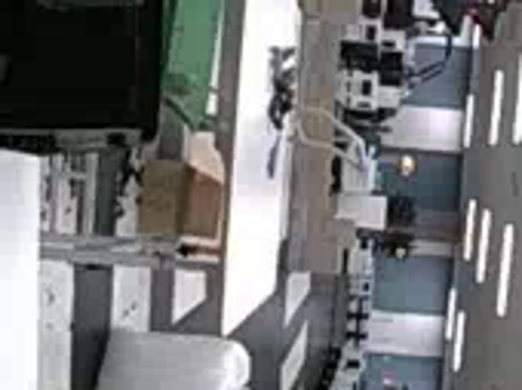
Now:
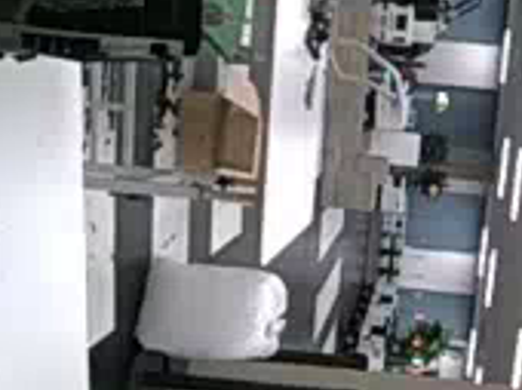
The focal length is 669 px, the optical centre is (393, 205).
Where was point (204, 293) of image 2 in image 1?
[164, 362]
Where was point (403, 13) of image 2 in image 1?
[368, 79]
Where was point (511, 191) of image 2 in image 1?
[477, 253]
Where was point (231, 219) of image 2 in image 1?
[194, 286]
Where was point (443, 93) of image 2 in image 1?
[408, 157]
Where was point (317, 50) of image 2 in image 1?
[280, 120]
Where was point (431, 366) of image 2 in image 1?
out of view
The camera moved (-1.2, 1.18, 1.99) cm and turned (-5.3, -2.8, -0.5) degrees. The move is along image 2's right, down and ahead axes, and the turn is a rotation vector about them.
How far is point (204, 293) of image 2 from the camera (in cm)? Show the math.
In image 1: (164, 362)
Lens distortion: small
Corrected for the turn = (164, 362) rotated by (5.3, 2.8, 0.5) degrees = (202, 294)
Shift in x = 202 - 204 = -2 px, too small to triangulate
Depth by eye: about 258.2 cm
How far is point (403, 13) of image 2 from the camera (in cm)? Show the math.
In image 1: (368, 79)
Lens distortion: small
Corrected for the turn = (368, 79) rotated by (5.3, 2.8, 0.5) degrees = (402, 14)
Shift in x = 402 - 403 = -1 px, too small to triangulate
Depth by eye: about 894.4 cm
